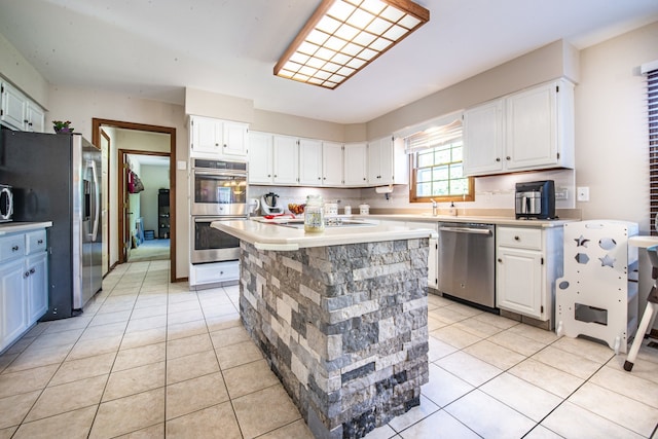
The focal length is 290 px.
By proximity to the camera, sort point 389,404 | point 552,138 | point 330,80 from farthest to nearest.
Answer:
point 330,80, point 552,138, point 389,404

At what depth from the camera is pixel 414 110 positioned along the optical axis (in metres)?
4.04

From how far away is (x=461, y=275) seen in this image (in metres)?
3.05

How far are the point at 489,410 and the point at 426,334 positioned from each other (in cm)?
49

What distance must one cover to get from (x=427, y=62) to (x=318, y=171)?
7.72 feet

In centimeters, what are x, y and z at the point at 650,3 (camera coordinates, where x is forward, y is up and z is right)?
(209, 158, 235)

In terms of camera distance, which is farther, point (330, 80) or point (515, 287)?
point (330, 80)

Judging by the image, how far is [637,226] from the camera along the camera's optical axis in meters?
2.24

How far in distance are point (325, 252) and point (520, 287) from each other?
223cm

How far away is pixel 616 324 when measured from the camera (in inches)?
82.1

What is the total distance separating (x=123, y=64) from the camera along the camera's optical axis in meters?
3.00

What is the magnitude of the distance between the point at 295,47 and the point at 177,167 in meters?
2.53

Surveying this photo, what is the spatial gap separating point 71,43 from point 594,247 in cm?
481

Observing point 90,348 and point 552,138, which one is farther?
point 552,138

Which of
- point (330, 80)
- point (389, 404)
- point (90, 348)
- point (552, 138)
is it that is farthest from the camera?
point (330, 80)

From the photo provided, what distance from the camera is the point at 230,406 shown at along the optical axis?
153 cm

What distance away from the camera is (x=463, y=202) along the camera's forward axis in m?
3.62

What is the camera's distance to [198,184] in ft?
12.0

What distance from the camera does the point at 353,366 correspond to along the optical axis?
1.29m

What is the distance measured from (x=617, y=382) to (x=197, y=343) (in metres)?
2.80

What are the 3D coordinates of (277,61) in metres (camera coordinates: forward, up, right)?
(2.96, 1.64, -0.54)

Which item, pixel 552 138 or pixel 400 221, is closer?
pixel 552 138

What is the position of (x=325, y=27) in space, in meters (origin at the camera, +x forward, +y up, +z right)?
(2.27, 1.53, -0.03)
